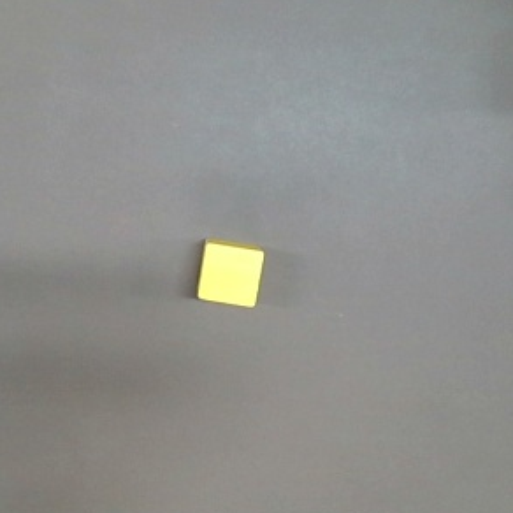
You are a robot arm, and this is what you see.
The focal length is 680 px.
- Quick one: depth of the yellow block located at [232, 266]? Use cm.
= 57.9
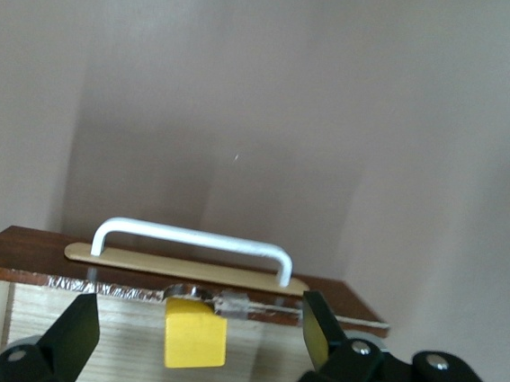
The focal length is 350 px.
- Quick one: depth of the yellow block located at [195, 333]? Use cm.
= 27.0
